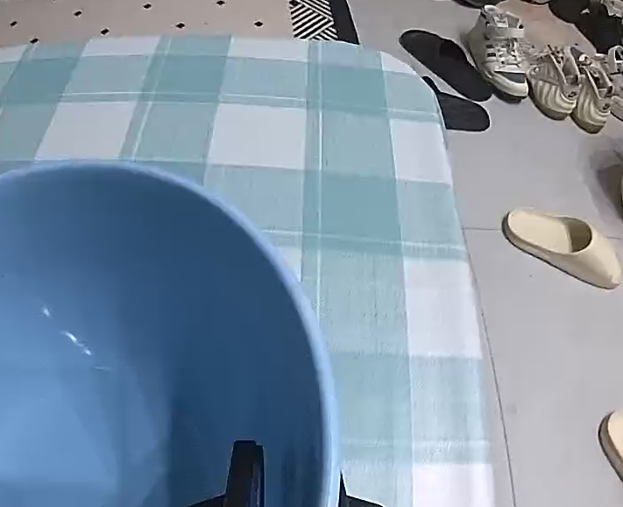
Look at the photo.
The 3D distance between pixel (x=40, y=461) and pixel (x=449, y=89) comes to 123.9cm.
The 3D distance between pixel (x=464, y=198) and pixel (x=526, y=59) comes to 49.5cm.
The 3D distance between pixel (x=194, y=458) and pixel (x=385, y=37) comes to 134.5cm.
Depth-wise, of pixel (x=449, y=89) and pixel (x=194, y=458), the nearer is pixel (x=194, y=458).
Of the pair pixel (x=464, y=198) and pixel (x=526, y=59), the one farther out is pixel (x=526, y=59).
The distance from the camera to pixel (x=116, y=237) is 15.3cm.
Measured from the camera, the farther of pixel (x=385, y=37) and pixel (x=40, y=461) is pixel (x=385, y=37).
